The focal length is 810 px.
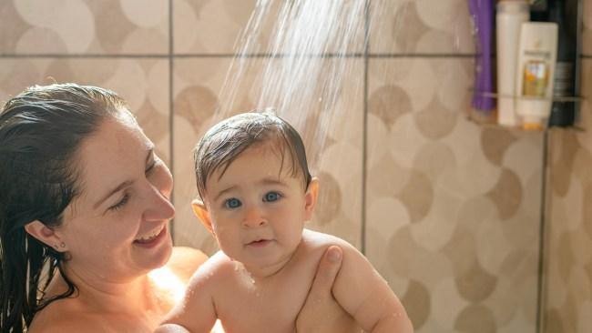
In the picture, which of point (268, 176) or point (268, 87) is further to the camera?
point (268, 87)

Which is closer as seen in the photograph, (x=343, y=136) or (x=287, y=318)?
(x=287, y=318)

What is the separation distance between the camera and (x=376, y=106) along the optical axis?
1.72 meters

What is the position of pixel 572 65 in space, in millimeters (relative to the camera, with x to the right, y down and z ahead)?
(557, -203, 1621)

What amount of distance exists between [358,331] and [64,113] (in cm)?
52

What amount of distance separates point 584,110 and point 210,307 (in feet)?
2.93

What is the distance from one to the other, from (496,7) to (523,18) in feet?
0.20

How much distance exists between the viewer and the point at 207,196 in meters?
1.09

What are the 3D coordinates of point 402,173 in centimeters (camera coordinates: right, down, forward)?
(23, 1, 176)

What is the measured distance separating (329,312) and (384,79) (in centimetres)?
72

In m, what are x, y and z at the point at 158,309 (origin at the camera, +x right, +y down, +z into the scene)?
(-0.22, 0.23, 1.31)

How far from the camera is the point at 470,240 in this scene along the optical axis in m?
1.81

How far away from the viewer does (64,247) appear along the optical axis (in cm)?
116

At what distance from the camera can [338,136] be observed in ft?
5.65

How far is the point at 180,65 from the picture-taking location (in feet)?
5.52

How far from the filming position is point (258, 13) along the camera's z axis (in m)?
1.67

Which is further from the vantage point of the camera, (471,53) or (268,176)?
(471,53)

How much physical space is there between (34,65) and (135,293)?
618 mm

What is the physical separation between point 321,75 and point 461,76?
0.98 ft

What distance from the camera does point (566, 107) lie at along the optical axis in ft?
5.35

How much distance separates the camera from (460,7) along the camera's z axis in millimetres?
1694
